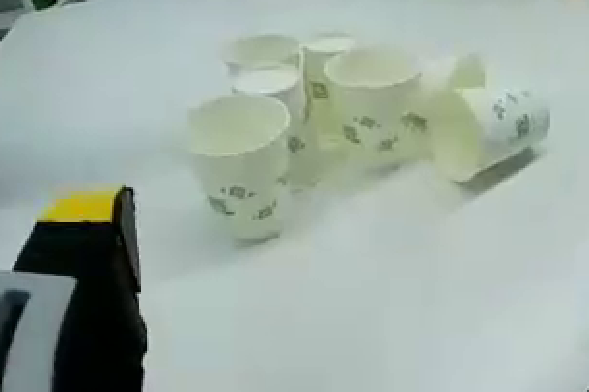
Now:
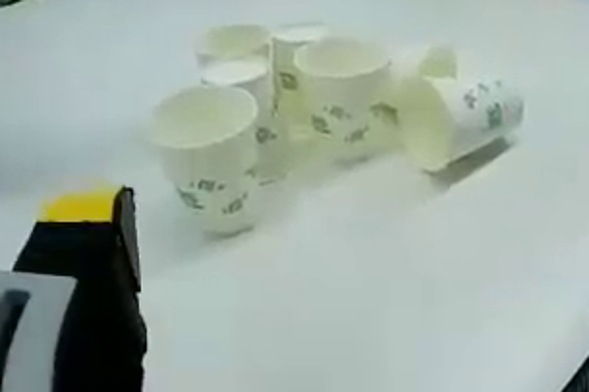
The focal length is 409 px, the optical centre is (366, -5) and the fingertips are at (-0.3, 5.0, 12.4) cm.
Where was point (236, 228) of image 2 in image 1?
[264, 235]
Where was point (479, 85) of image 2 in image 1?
[508, 96]
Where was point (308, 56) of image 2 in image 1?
[338, 67]
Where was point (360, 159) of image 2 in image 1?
[389, 168]
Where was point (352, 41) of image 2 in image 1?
[381, 51]
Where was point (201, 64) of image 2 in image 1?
[232, 73]
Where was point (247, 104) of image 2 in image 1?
[280, 113]
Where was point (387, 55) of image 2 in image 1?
[417, 66]
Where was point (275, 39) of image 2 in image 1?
[305, 49]
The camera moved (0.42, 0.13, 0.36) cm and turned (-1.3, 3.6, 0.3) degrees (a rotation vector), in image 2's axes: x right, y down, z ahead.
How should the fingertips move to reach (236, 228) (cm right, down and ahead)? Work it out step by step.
Same point in image 1: (264, 235)
Lens distortion: too large to triangulate
Estimated depth ≈ 22.7 cm
Right of the camera ≈ -8.5 cm
Down from the camera ≈ 15.3 cm
Offset = (right, down, depth) - fingertips = (-8.5, 15.3, 22.7) - (-0.3, 5.0, 12.4) = (-8.2, 10.3, 10.3) cm
Between the fingers? no
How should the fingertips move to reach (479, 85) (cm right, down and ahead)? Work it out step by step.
Same point in image 1: (508, 96)
Lens distortion: small
Without the rotation = (508, 96) rotated by (1.3, -3.6, -0.3) degrees = (480, 84)
Disparity in x = 480 - 479 = 1 px, too small to triangulate
Estimated depth ≈ 30.0 cm
Right of the camera ≈ 8.7 cm
Down from the camera ≈ 6.9 cm
Offset = (right, down, depth) - fingertips = (8.7, 6.9, 30.0) - (-0.3, 5.0, 12.4) = (9.0, 1.9, 17.6) cm
Between the fingers? no
